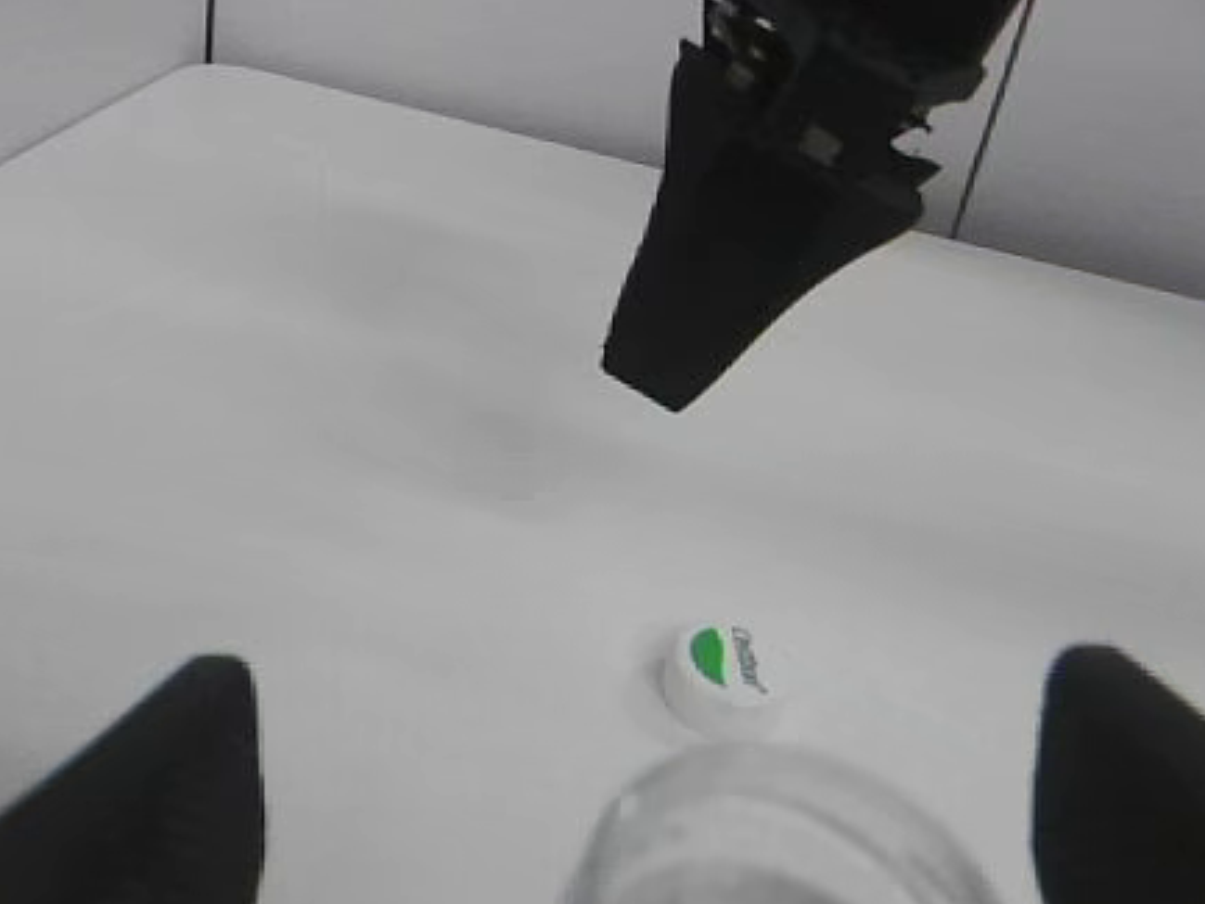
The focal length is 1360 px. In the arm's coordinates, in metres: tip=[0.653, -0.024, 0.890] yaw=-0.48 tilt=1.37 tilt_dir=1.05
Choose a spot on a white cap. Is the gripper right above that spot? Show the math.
White cap: pixel (716, 680)
Spot straight below the gripper: below the picture
Gap right in the picture ≈ 0.051 m
Gap up in the picture ≈ 0.165 m
Picture right, in the arm's axes = (cos(yaw), sin(yaw)) = (cos(-0.48), sin(-0.48)) = (0.887, -0.462)
Picture up, in the arm's axes = (-sin(yaw), cos(yaw)) = (0.462, 0.887)
Move = gap right · picture right + gap up · picture up = 0.051 · (0.887, -0.462) + 0.165 · (0.462, 0.887) = (0.121, 0.123) m
Target = tip + move = (0.653, -0.024) + (0.121, 0.123) = (0.774, 0.099) m
Distance to move = √(0.121² + 0.123²) = 0.173 m
Lined up (within 0.02 m)? 0.173 ≥ 0.02, so no
